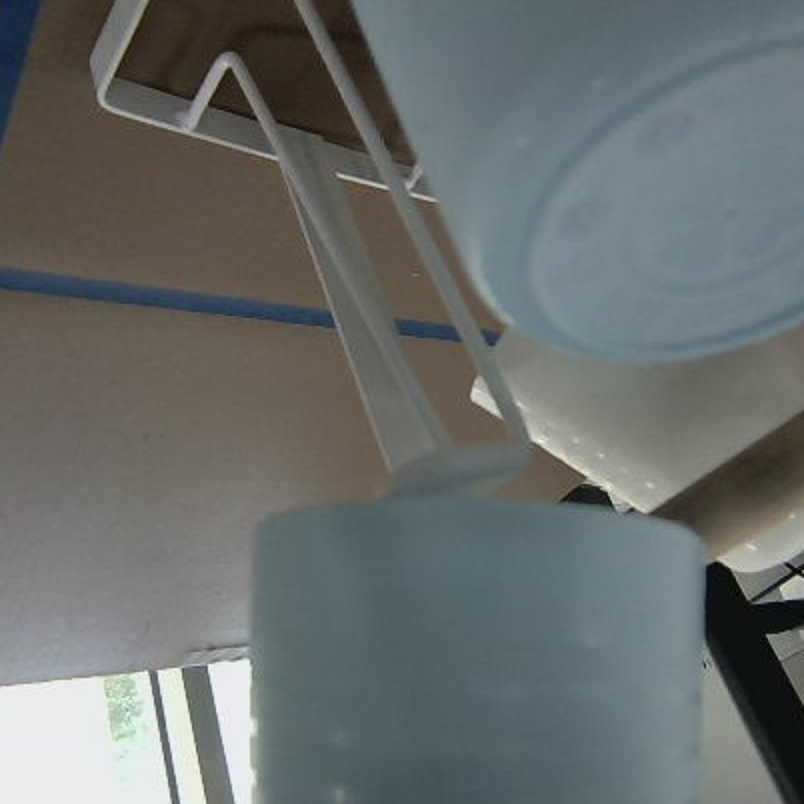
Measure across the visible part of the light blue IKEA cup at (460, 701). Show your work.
Actual size ≈ 5.4 cm
Edge pixels: (253, 701), (697, 701)
Size in the image = 697 − 253 = 444 px
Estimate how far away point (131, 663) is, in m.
0.649
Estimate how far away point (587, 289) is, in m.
0.105
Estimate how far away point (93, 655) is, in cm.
61.2
